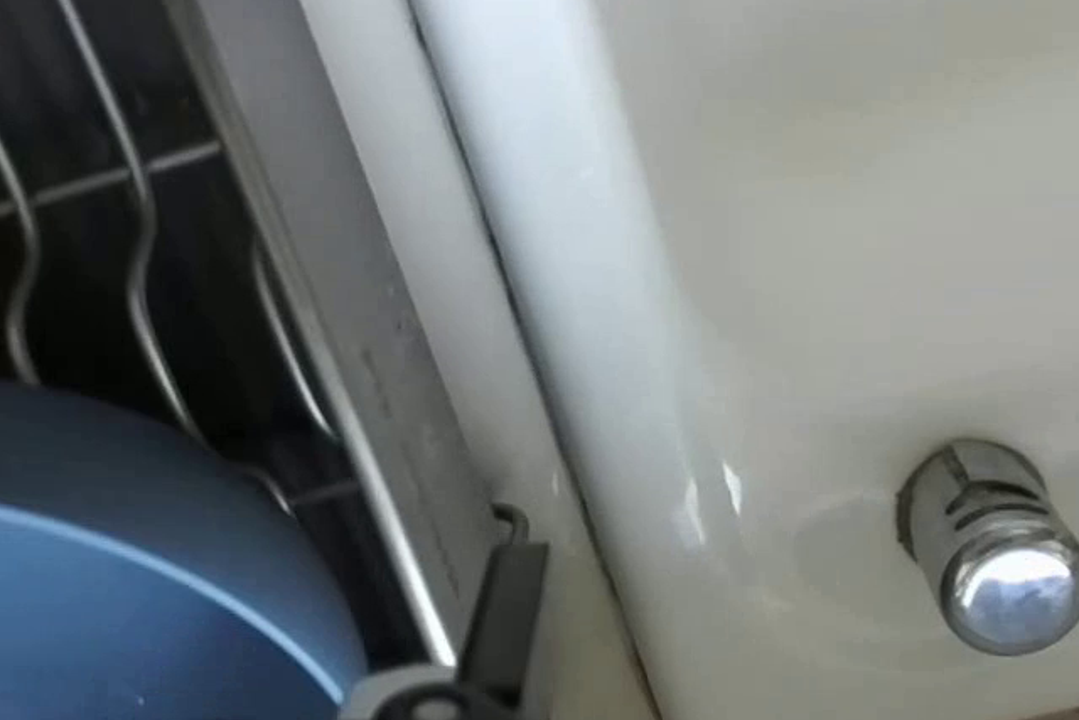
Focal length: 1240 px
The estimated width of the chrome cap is 3.8 cm.
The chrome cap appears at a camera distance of 32.3 cm.
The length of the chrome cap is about 6.4 cm.
